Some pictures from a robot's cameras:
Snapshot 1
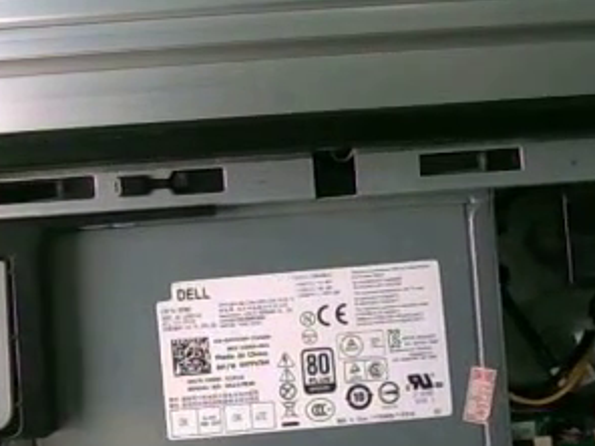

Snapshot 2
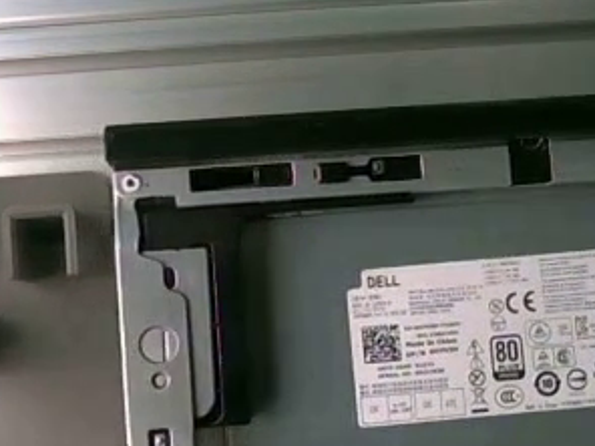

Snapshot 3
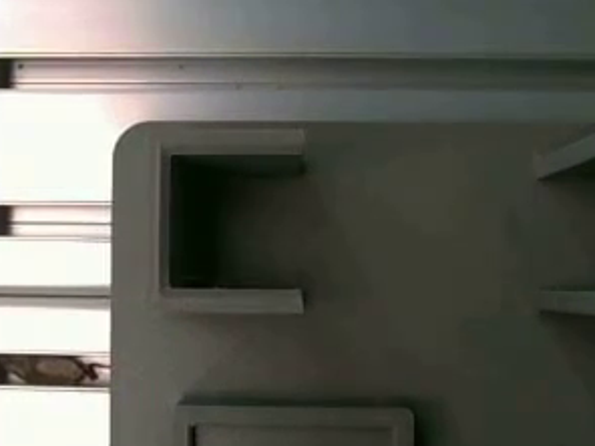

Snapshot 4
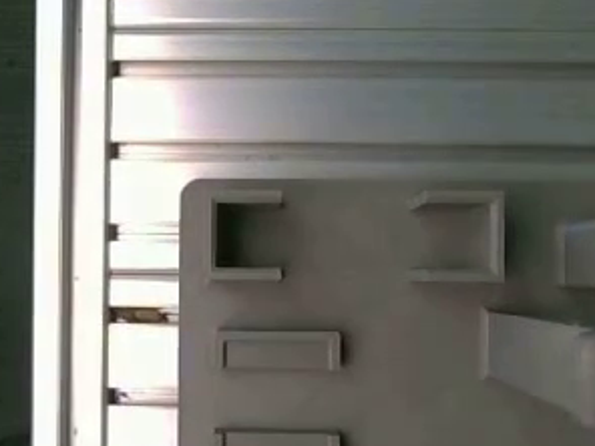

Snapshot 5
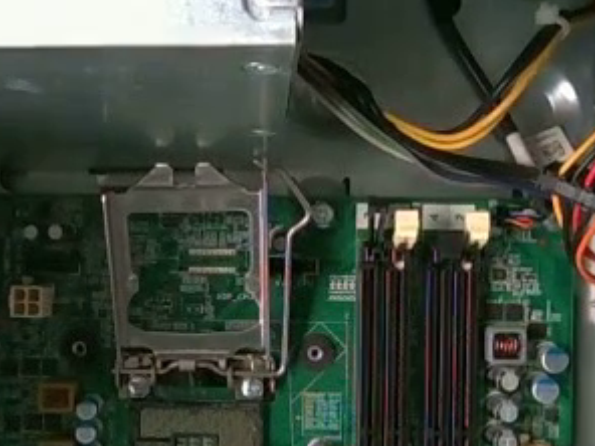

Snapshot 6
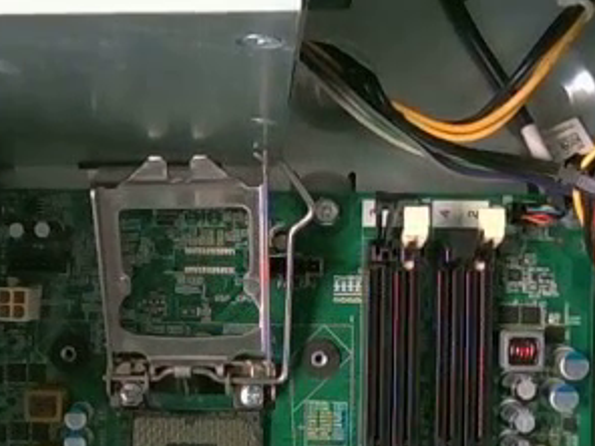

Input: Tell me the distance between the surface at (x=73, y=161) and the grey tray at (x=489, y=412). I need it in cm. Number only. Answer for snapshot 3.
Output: 12.6
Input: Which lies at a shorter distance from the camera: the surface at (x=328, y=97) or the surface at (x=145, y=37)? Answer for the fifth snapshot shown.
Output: surface at (x=145, y=37)
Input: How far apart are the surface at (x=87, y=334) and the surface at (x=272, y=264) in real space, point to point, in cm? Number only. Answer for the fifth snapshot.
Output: 6.3
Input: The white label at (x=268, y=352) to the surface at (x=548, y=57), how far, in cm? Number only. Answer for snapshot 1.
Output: 25.2
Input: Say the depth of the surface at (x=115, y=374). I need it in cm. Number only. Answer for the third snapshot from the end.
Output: 37.8
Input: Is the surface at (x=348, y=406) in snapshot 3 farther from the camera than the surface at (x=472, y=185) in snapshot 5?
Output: no
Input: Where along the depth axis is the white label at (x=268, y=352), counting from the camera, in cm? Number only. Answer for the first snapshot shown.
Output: 21.4
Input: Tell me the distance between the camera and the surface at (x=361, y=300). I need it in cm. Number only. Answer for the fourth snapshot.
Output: 37.7
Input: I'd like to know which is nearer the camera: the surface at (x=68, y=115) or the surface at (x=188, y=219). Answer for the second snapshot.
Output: surface at (x=188, y=219)
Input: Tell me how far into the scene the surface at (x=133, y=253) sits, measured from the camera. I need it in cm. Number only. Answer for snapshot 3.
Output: 20.2
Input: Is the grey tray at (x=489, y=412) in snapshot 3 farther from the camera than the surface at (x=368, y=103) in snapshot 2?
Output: no
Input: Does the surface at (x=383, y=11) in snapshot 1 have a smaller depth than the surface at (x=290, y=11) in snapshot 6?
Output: no
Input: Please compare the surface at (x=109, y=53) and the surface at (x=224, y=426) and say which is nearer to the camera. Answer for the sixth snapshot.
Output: surface at (x=109, y=53)
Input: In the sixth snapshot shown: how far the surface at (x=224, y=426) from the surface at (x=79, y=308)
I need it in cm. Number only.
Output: 5.6
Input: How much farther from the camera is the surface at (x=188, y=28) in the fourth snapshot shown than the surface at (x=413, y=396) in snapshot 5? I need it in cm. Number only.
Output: 14.2
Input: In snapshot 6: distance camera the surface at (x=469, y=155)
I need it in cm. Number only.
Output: 23.2
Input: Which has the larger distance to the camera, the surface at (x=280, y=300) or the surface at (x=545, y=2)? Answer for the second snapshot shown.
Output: surface at (x=545, y=2)
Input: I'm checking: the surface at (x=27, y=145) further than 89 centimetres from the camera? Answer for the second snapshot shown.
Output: no
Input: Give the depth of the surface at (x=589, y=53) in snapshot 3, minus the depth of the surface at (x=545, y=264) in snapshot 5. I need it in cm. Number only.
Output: -3.8
